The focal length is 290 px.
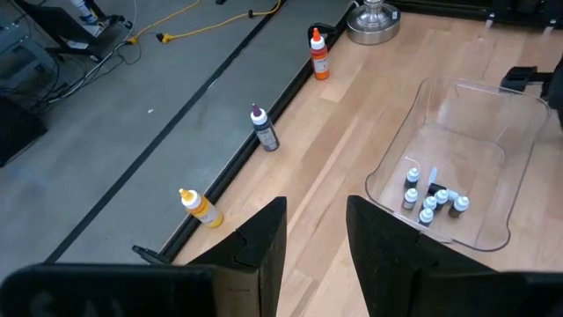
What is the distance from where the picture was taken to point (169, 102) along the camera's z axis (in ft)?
7.109

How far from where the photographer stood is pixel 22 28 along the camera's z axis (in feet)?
8.264

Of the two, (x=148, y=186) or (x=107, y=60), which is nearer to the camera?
(x=148, y=186)

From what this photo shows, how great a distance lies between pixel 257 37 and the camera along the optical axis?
2.420 m

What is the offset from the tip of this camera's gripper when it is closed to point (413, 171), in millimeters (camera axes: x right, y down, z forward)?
(194, -3, 340)

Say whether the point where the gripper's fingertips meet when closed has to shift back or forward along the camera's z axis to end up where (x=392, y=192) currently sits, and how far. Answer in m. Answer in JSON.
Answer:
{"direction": "forward", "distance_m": 0.368}

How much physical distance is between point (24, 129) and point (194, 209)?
2657mm

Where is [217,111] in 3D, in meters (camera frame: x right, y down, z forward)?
(-0.466, -0.348, 1.994)

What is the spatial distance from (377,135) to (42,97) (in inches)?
126.62

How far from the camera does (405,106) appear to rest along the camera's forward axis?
56.9cm

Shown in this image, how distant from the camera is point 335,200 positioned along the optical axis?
492 millimetres

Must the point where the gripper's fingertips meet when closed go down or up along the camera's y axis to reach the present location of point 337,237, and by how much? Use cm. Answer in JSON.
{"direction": "down", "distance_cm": 10.3}

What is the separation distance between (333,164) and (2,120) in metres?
2.745

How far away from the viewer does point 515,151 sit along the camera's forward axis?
46.9 cm

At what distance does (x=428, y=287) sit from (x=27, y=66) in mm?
3633

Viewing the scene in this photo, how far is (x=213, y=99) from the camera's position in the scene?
207.3 centimetres

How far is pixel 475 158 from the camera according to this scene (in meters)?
0.478

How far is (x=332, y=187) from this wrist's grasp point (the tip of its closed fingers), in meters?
0.404

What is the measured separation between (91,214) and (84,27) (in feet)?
7.061

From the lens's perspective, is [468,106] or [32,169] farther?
[32,169]

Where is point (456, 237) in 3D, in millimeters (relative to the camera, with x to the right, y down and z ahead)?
(256, 113, 419)

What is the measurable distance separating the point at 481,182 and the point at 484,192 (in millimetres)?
17

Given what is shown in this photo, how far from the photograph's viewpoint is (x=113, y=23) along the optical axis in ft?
9.945

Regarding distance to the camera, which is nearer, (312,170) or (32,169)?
(312,170)

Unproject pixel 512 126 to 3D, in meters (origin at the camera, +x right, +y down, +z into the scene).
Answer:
(0.396, -0.060, 0.489)

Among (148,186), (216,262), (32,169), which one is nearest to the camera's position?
(216,262)

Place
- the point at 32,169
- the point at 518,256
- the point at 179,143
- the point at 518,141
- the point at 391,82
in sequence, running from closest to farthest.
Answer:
the point at 518,256 → the point at 518,141 → the point at 391,82 → the point at 179,143 → the point at 32,169
